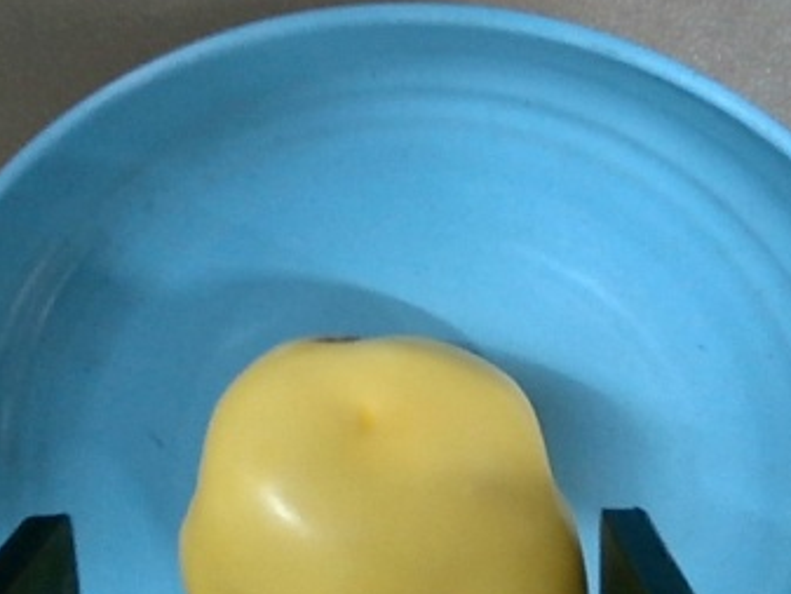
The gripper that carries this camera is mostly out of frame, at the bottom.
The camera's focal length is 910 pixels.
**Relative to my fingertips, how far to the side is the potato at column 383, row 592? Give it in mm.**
8 mm to the right

